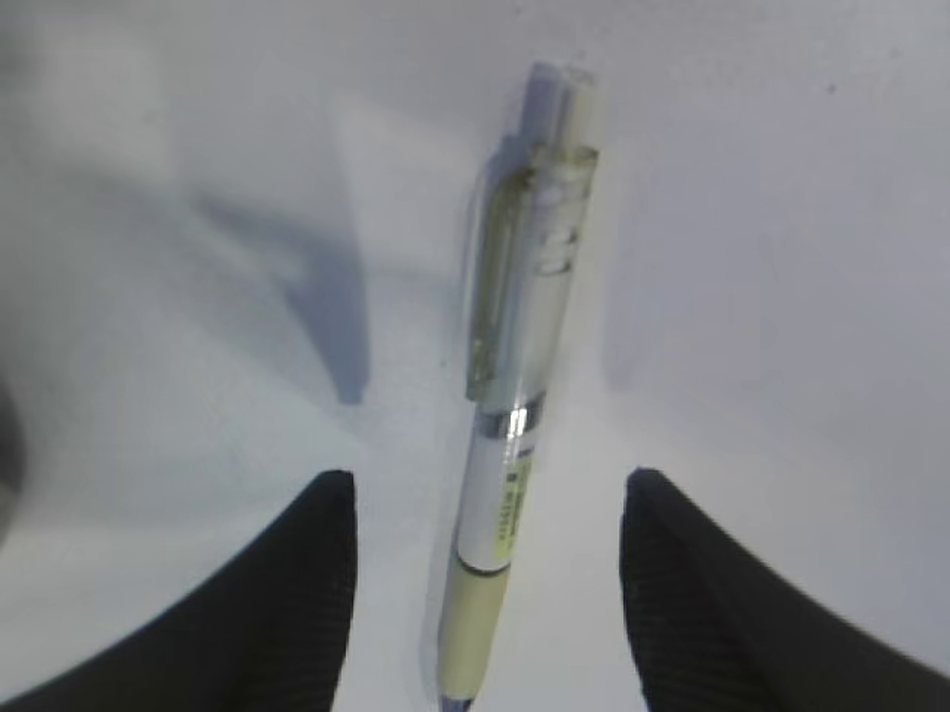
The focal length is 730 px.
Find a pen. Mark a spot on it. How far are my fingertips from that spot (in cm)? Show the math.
Where the fingertips would meet: at (489, 523), depth ≈ 12.0 cm
Pen: at (539, 200), depth ≈ 11.1 cm
Ahead = object depth − fingertip depth = 11.1 − 12.0 = -0.9 cm
Right of the fingertips ≈ 0.7 cm
Down from the fingertips ≈ -5.2 cm
Straight-line distance = √(ahead² + right² + down²) = √((-0.9)² + 0.7² + (-5.2)²) = 5.3 cm
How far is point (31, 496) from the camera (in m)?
0.145
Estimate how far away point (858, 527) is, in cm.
15.6
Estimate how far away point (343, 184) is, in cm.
11.8
